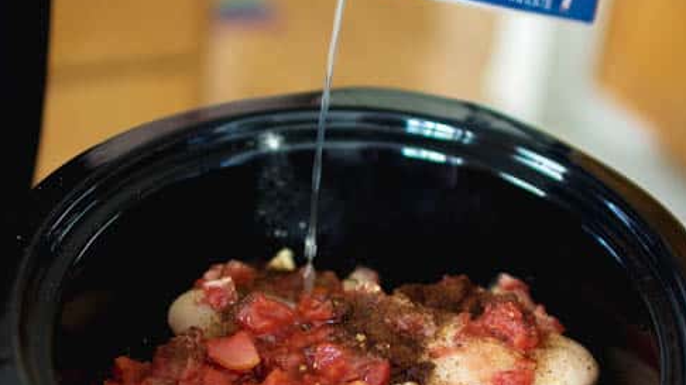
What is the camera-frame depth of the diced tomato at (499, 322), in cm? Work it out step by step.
Edge pixels: (472, 318), (539, 341)
Real size across the line of sight: about 5.1 cm
Size in the image = sqrt((539 - 472)^2 + (341 - 318)^2) = 71 px
Focal length: about 1240 px
Depth = focal length * real size / size in the image = 1240 * 5.1 / 71 = 89.1 cm
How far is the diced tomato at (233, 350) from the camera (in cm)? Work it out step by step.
Edge pixels: (207, 352), (259, 352)
Real size across the line of sight: about 3.6 cm
Size in the image = 259 - 207 = 52 px
Depth = focal length * real size / size in the image = 1240 * 3.6 / 52 = 85.8 cm
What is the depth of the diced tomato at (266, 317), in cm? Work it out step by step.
Edge pixels: (237, 315), (294, 315)
Real size across the line of sight: about 4.1 cm
Size in the image = 294 - 237 = 57 px
Depth = focal length * real size / size in the image = 1240 * 4.1 / 57 = 89.2 cm
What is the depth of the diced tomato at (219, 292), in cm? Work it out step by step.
Edge pixels: (200, 301), (237, 291)
Real size across the line of sight: about 2.8 cm
Size in the image = sqrt((237 - 200)^2 + (301 - 291)^2) = 38 px
Depth = focal length * real size / size in the image = 1240 * 2.8 / 38 = 91.4 cm
